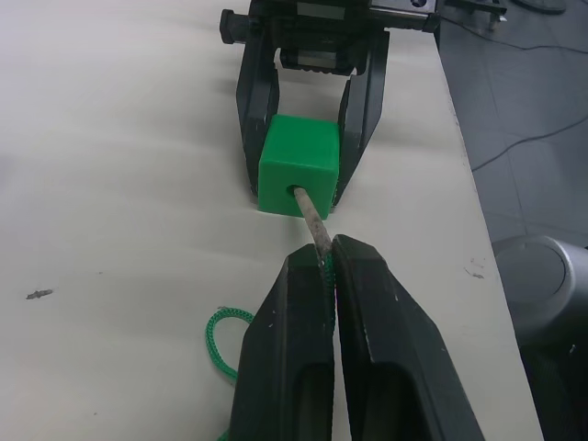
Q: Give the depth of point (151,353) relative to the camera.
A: Roughly 11.3 cm.
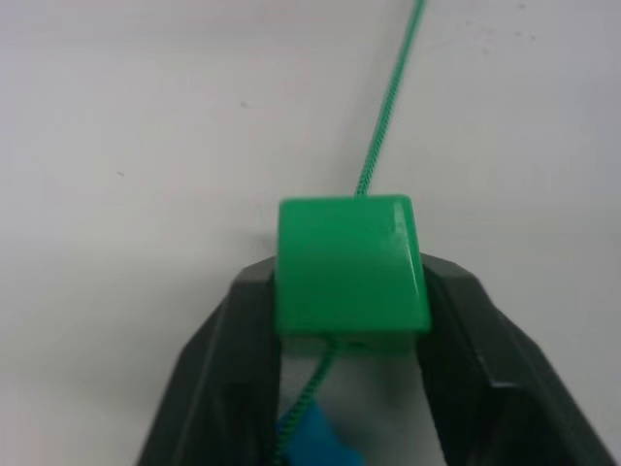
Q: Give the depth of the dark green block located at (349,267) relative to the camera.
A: Roughly 7.4 cm.
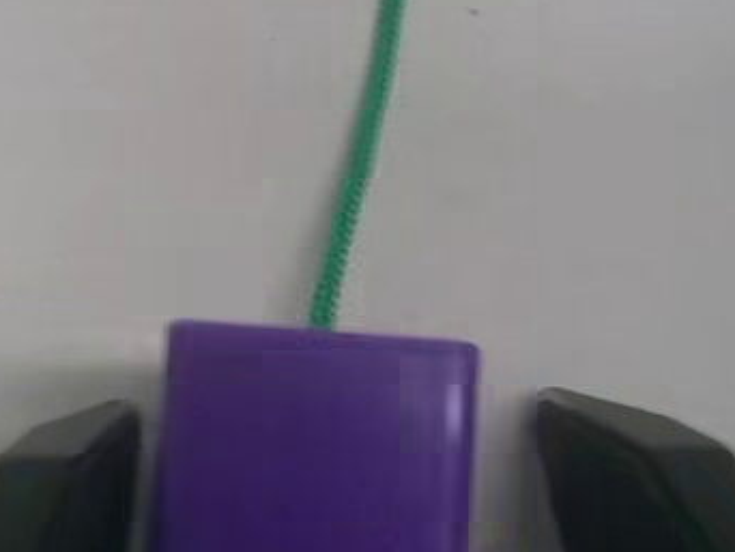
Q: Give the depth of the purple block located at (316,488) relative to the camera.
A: Roughly 7.9 cm.
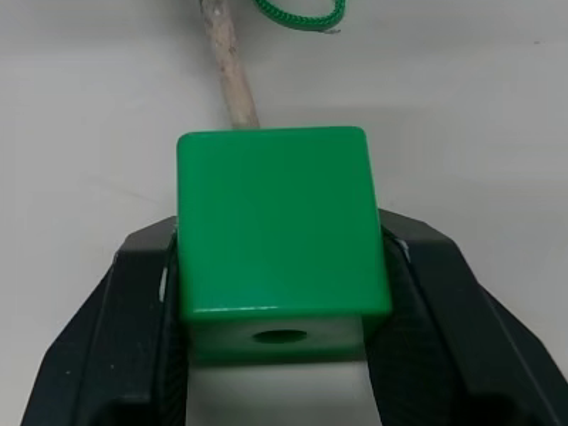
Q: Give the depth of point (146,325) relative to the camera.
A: Roughly 6.4 cm.
